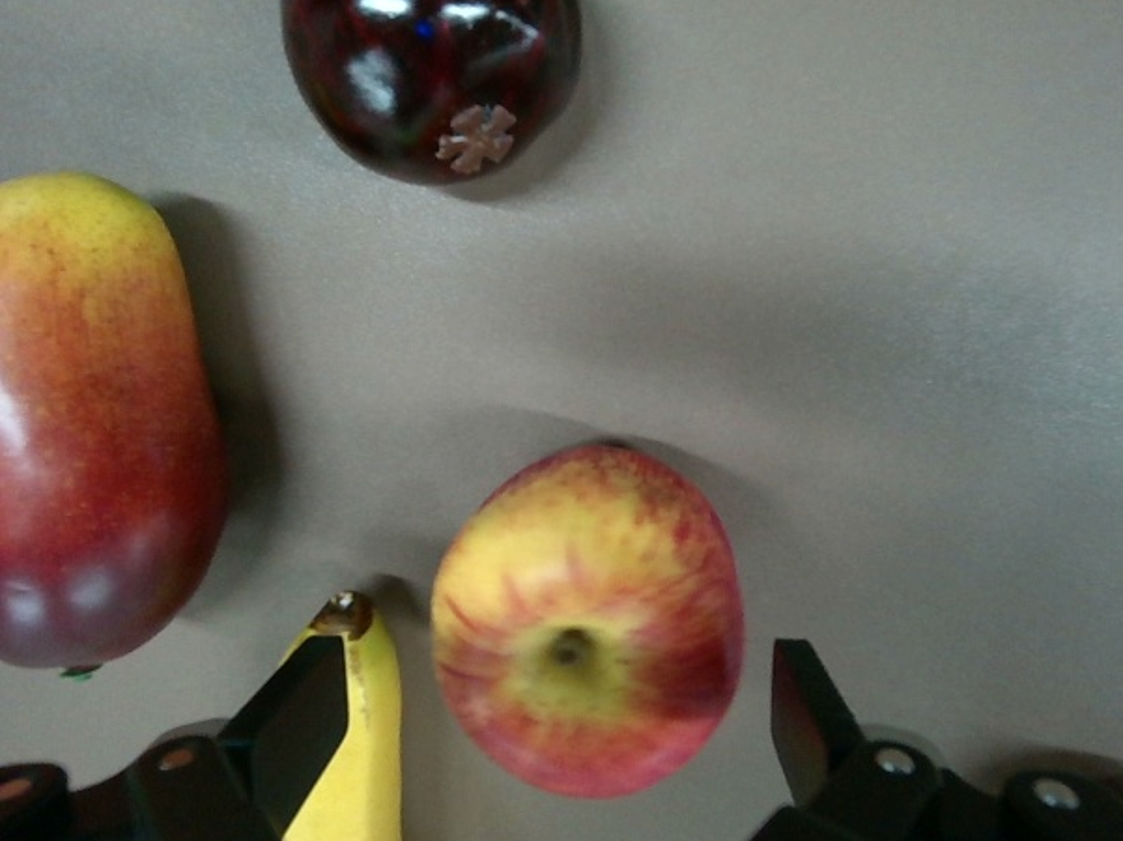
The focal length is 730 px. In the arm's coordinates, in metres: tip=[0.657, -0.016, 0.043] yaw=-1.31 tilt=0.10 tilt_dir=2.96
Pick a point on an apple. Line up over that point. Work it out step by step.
Apple: pixel (589, 641)
Where the gripper would land: (558, 678)
Offset right in the picture ≈ 0.008 m
Offset up in the picture ≈ 0.019 m
Picture right, in the arm's axes = (cos(yaw), sin(yaw)) = (cos(-1.31), sin(-1.31)) = (0.258, -0.966)
Picture up, in the arm's axes = (-sin(yaw), cos(yaw)) = (0.966, 0.258)
Move = offset right × picture right + offset up × picture up = 0.008 × (0.258, -0.966) + 0.019 × (0.966, 0.258) = (0.020, -0.003) m
New position = tip + move = (0.657, -0.016) + (0.020, -0.003) = (0.677, -0.019) m
Distance to move = √(0.020² + (-0.003)²) = 0.02022 m
Lined up before moving (within 0.02 m)? 0.02022 ≥ 0.02, so no
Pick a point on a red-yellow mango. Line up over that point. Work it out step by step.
Red-yellow mango: pixel (94, 443)
Where the gripper would land: (558, 678)
Offset right in the picture ≈ -0.100 m
Offset up in the picture ≈ 0.056 m
Picture right, in the arm's axes = (cos(yaw), sin(yaw)) = (cos(-1.31), sin(-1.31)) = (0.258, -0.966)
Picture up, in the arm's axes = (-sin(yaw), cos(yaw)) = (0.966, 0.258)
Move = offset right × picture right + offset up × picture up = -0.100 × (0.258, -0.966) + 0.056 × (0.966, 0.258) = (0.028, 0.111) m
New position = tip + move = (0.657, -0.016) + (0.028, 0.111) = (0.685, 0.095) m
Distance to move = √(0.028² + 0.111²) = 0.114 m
Lined up before moving (within 0.02 m)? 0.114 ≥ 0.02, so no
